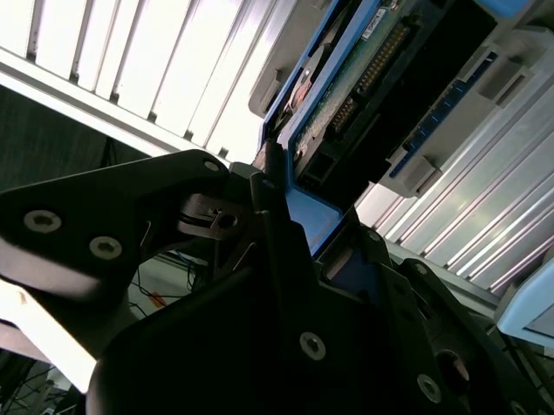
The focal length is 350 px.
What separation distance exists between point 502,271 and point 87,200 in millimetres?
505

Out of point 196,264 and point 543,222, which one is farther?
point 196,264

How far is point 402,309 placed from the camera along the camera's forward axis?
8.6 centimetres

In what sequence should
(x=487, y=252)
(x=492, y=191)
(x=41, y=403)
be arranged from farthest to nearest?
(x=41, y=403), (x=487, y=252), (x=492, y=191)

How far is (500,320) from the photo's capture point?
1.441ft

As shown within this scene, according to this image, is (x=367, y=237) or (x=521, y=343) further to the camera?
(x=521, y=343)

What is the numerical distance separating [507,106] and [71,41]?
0.417m

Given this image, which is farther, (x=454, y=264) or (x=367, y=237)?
(x=454, y=264)

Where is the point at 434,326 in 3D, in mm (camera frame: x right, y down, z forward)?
(47, 36, 103)

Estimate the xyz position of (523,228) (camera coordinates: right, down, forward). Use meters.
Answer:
(0.294, 0.026, 0.409)

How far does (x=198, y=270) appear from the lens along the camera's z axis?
1296 mm

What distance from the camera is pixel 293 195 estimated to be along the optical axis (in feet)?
0.430

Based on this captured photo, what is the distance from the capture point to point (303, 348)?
0.065m

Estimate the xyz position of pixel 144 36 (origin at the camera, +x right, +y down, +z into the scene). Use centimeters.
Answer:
(-11.9, -15.4, 30.7)

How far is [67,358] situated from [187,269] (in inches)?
53.03

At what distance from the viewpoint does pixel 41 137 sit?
1.229 metres

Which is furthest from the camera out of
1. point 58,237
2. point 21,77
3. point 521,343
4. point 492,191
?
point 521,343

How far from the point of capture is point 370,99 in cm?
12.0

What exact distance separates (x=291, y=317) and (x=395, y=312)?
2.9cm

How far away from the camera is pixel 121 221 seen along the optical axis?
7.7 centimetres

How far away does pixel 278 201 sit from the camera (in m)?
0.107

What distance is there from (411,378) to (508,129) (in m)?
0.363
